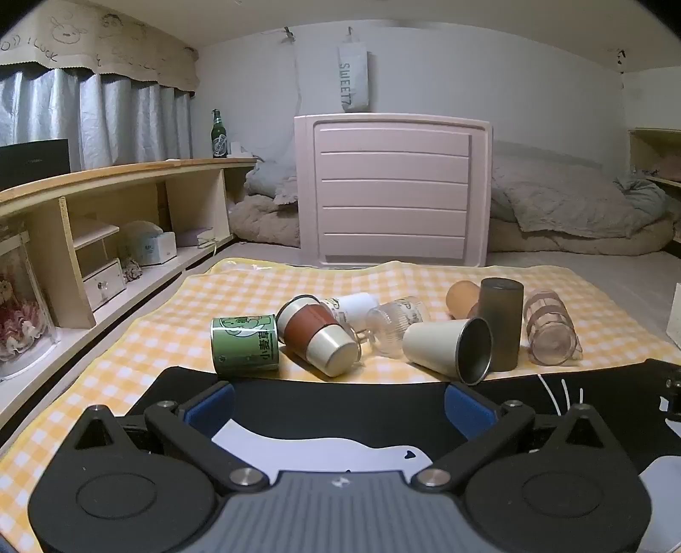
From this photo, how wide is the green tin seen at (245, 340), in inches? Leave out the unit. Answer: 3.3
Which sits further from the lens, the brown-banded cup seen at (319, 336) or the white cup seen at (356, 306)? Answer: white cup
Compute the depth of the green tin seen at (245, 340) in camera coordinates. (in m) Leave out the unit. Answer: 0.372
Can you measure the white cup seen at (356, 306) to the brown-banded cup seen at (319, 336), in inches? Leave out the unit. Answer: 4.1
